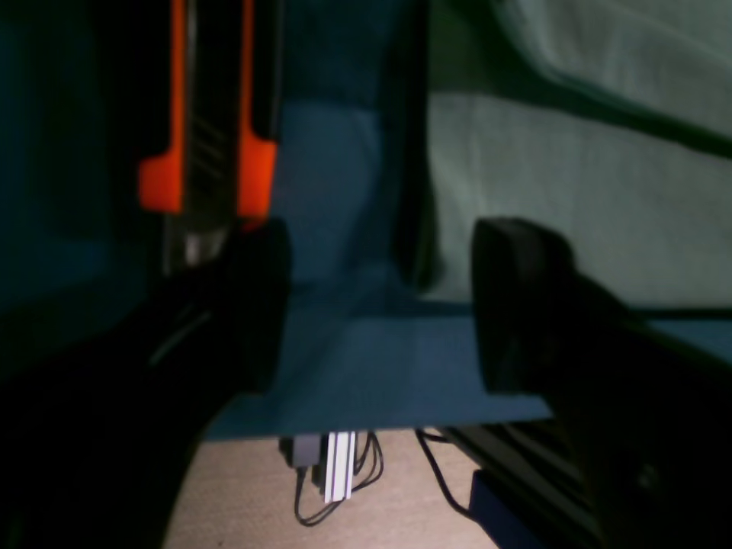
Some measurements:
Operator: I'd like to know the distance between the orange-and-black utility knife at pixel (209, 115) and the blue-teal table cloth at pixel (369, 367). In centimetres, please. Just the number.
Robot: 7.9
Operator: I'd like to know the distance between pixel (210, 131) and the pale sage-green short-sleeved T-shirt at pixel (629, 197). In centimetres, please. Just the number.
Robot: 14.8
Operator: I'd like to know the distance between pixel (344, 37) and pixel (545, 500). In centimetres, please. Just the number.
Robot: 35.4
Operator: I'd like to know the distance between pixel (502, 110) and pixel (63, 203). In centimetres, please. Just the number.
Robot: 12.3
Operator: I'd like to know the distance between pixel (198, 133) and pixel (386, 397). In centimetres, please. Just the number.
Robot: 8.9
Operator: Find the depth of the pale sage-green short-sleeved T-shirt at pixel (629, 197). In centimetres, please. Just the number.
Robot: 15.3
